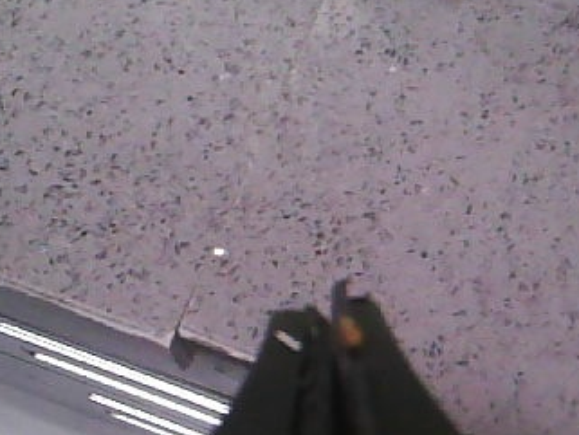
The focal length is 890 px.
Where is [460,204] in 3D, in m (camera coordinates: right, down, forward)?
(0.053, -0.004, 0.275)

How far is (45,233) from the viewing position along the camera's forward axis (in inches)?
10.81

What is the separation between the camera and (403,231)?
272 millimetres

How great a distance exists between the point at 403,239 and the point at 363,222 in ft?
0.043

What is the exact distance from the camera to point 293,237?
0.273 m

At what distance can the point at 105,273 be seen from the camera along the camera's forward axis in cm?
27.0

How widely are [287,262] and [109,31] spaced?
0.333 ft

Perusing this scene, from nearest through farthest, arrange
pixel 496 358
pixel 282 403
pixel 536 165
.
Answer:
pixel 282 403
pixel 496 358
pixel 536 165

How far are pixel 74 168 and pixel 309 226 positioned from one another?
7.6cm

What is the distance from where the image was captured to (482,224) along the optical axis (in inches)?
10.73

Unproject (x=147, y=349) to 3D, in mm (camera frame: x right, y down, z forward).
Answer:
(-43, 40, 276)

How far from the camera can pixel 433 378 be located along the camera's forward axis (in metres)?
0.258

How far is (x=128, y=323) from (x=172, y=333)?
1.3 cm

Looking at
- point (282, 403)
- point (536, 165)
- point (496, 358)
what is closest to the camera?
point (282, 403)

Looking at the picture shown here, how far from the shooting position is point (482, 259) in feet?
0.882

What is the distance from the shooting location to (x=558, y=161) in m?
0.279

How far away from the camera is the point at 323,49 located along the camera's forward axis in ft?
0.966

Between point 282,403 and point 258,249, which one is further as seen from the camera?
point 258,249

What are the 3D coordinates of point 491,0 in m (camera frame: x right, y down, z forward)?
(0.070, -0.074, 0.300)

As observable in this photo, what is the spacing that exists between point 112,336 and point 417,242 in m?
0.098

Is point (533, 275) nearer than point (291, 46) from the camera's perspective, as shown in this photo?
Yes

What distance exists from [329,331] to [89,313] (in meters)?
0.172

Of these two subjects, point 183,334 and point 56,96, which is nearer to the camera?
point 183,334
